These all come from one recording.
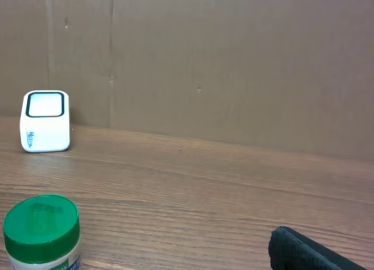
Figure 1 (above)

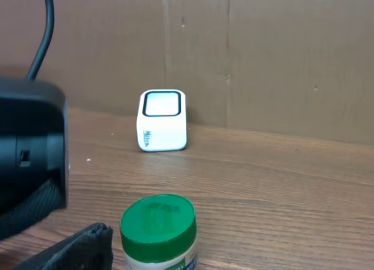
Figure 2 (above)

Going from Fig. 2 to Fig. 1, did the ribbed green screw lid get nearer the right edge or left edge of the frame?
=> left edge
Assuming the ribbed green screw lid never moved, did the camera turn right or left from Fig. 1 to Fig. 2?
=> left
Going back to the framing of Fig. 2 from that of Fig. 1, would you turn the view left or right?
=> left
